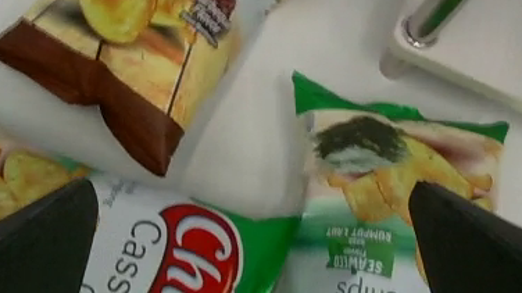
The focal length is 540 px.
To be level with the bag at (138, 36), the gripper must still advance twenty centimetres.
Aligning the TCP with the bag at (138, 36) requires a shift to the left.
